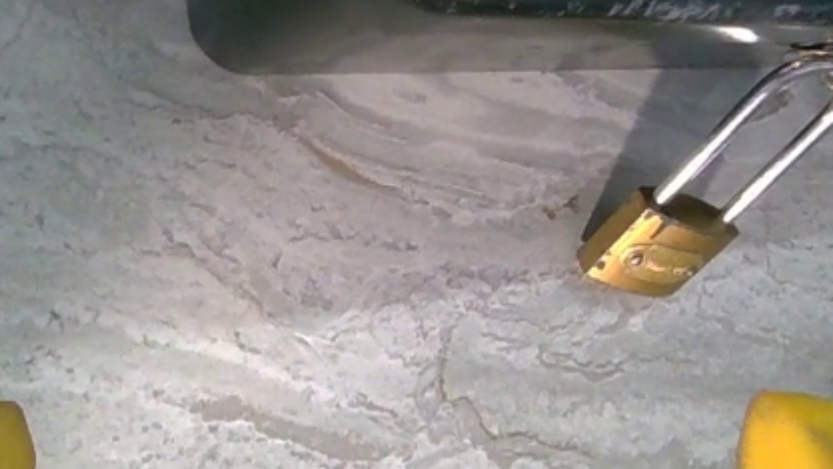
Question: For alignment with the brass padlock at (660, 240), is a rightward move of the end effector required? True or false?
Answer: true

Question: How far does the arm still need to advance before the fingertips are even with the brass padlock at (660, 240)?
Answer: 9 centimetres forward.

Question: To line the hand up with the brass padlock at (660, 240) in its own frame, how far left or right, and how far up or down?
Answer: 7 centimetres right and 3 centimetres down.

